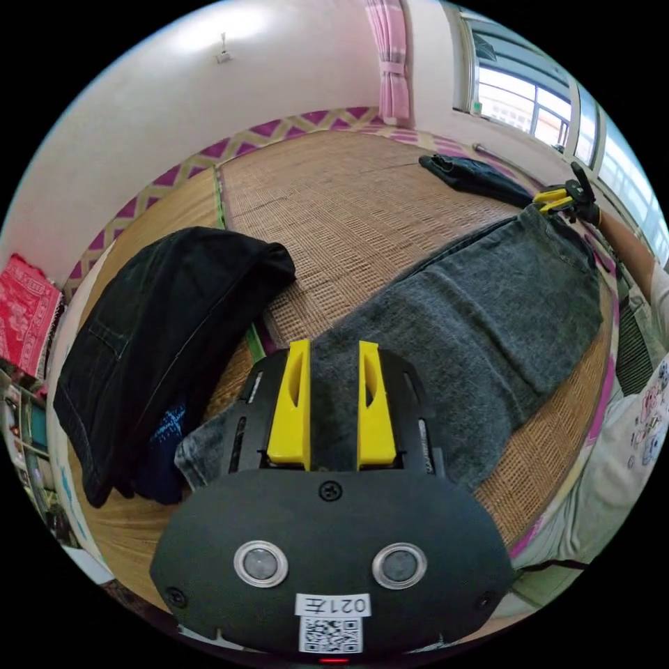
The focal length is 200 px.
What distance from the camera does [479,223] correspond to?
30.8 centimetres

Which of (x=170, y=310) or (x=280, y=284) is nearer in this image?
(x=170, y=310)

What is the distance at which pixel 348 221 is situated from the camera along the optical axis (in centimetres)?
31.7

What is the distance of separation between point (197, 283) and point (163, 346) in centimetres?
8.0

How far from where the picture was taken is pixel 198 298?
18.5cm

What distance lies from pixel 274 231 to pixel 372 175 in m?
0.34

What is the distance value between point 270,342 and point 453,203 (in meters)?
0.48

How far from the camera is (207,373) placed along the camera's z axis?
7.71 inches

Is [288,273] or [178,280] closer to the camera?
[178,280]

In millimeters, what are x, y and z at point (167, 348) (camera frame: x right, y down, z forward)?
(-181, 9, 161)

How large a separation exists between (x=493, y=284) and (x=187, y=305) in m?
0.40

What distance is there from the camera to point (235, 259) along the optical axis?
0.691 ft

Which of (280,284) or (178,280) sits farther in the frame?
(280,284)

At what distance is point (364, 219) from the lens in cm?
31.7

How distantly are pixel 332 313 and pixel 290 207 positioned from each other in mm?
305

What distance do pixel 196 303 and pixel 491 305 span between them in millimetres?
365

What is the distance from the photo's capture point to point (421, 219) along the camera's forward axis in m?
0.31

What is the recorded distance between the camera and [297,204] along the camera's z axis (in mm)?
369

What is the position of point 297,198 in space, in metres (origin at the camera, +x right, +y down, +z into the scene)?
(-0.095, -0.332, 0.385)

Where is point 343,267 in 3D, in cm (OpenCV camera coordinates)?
(0.8, -10.3, 26.7)

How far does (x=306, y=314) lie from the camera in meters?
0.24
